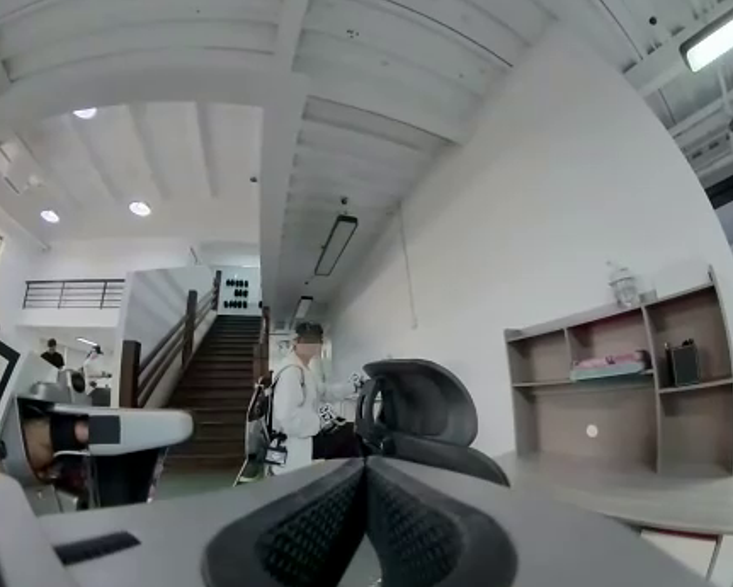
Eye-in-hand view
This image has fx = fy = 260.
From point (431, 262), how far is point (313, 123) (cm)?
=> 138.8 centimetres
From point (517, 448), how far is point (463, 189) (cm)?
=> 170.2 centimetres
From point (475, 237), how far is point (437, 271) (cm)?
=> 45.0 centimetres
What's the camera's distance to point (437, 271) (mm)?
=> 2033 millimetres
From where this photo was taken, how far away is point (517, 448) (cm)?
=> 96.1 centimetres
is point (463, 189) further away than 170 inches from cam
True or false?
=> false
